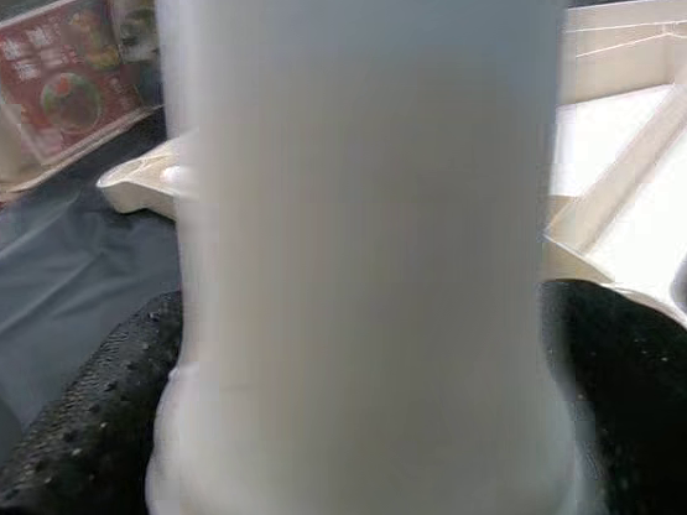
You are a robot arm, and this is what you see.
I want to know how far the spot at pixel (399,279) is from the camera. ~6.0 centimetres
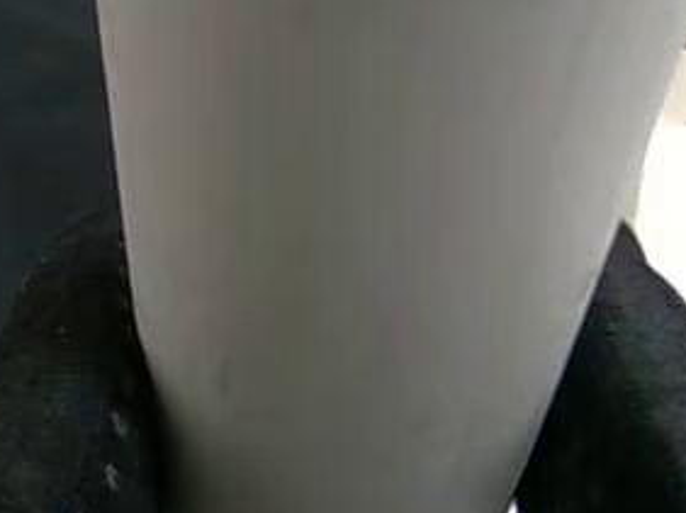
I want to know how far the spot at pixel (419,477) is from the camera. ~6.8 centimetres
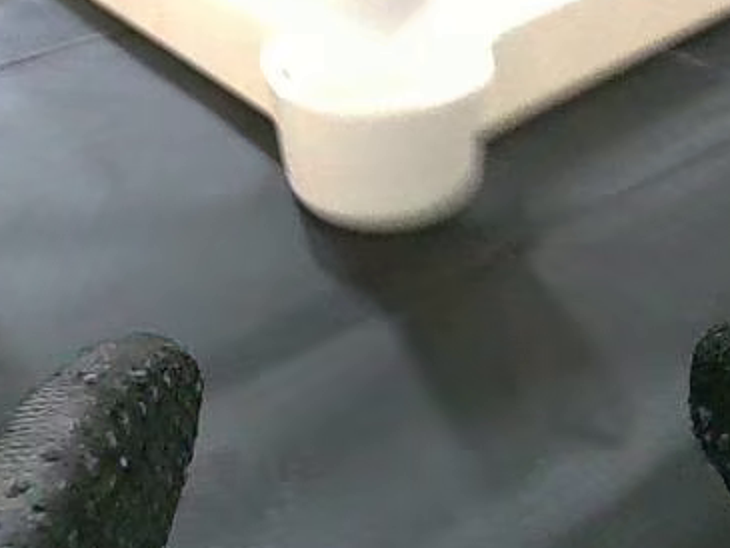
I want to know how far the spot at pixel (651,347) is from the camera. ~18.6 centimetres
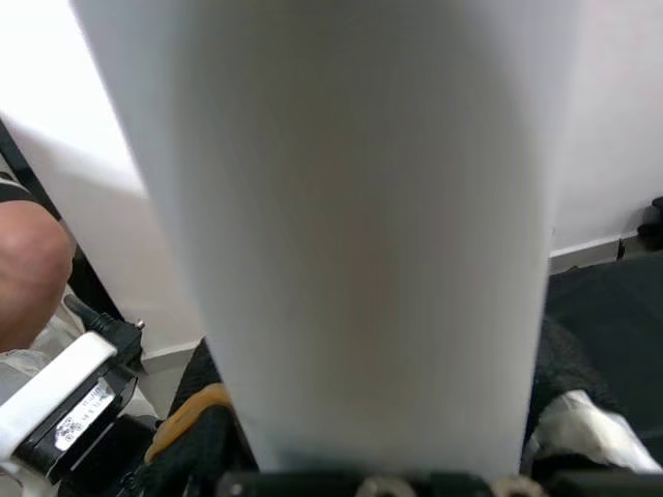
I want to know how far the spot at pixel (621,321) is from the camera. ~32.3 centimetres
